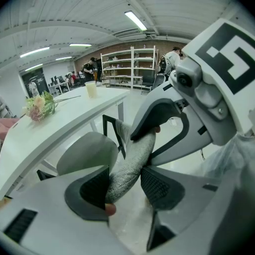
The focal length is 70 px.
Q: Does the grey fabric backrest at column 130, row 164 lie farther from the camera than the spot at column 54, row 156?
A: no
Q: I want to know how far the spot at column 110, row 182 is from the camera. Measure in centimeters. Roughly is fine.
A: Maybe 8 cm.
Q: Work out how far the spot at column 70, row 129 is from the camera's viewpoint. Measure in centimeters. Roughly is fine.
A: Estimated at 21 cm.
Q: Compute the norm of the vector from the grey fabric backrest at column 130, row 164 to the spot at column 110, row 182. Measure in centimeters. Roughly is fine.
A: ~3 cm
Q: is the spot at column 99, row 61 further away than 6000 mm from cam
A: no
